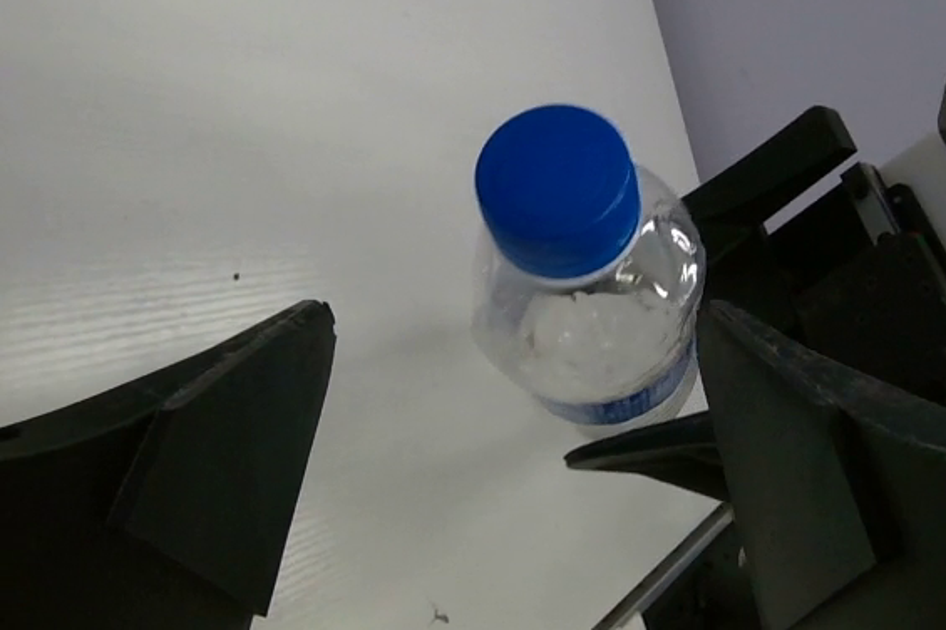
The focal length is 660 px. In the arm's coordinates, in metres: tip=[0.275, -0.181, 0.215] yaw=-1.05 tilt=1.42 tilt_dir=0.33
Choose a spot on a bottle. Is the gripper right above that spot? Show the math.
Bottle: pixel (590, 253)
Spot straight below the gripper: (514, 308)
Gap right in the image ~ -0.017 m, ignoring height (the point only appears right of the landing spot because of the viewpoint)
Gap up in the image ~ -0.002 m
Image right, in the arm's axes = (cos(yaw), sin(yaw)) = (cos(-1.05), sin(-1.05)) = (0.498, -0.867)
Image up, in the arm's axes = (-sin(yaw), cos(yaw)) = (0.867, 0.498)
Move = gap right * image right + gap up * image up = -0.017 * (0.498, -0.867) + (-0.002) * (0.867, 0.498) = (-0.010, 0.014) m
New position = tip + move = (0.275, -0.181) + (-0.010, 0.014) = (0.265, -0.167) m
Distance to move = sqrt((-0.010)**2 + 0.014**2) = 0.017 m
Lined up (within 0.02 m)? 0.017 < 0.02, so yes
